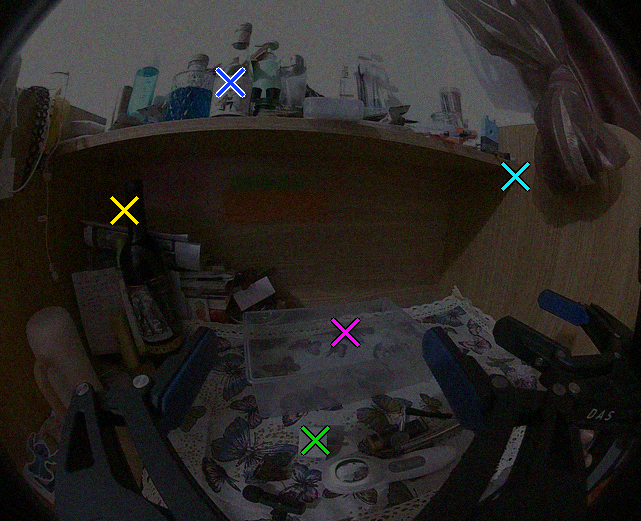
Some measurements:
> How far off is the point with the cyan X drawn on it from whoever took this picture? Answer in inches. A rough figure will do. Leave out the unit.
13
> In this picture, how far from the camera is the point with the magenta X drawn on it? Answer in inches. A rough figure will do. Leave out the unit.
18
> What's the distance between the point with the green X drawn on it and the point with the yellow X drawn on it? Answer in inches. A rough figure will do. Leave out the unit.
20
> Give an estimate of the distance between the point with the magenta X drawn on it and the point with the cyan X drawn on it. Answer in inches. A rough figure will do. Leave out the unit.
18
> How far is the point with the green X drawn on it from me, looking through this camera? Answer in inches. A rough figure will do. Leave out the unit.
8
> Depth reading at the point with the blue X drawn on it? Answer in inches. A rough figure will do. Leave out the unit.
9
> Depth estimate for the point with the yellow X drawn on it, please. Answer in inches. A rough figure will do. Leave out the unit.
15
